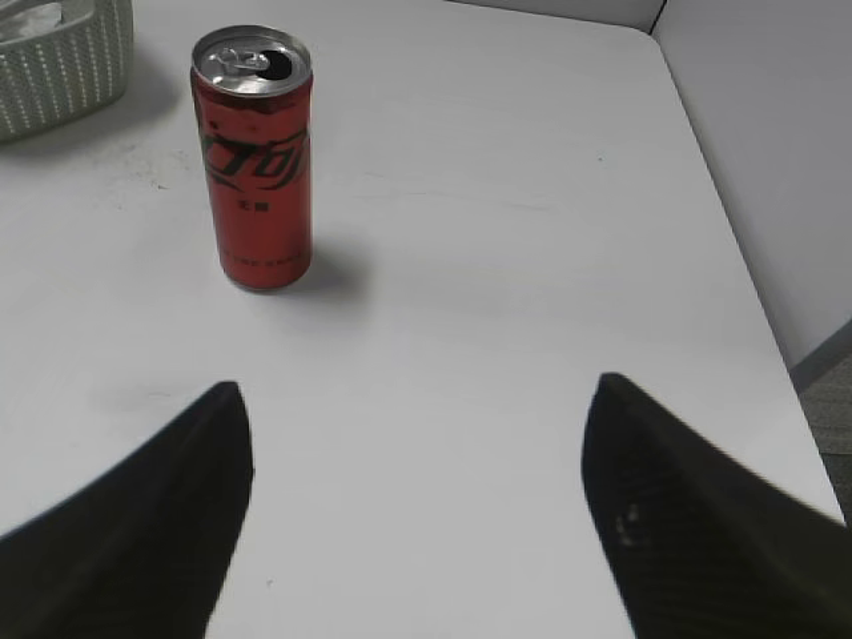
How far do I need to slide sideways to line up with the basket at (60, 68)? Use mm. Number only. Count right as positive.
-233
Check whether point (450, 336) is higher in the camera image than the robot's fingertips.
yes
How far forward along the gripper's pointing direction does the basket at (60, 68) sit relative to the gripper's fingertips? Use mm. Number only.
367
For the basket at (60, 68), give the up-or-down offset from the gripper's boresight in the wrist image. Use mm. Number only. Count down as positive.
-29
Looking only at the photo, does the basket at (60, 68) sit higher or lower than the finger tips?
higher
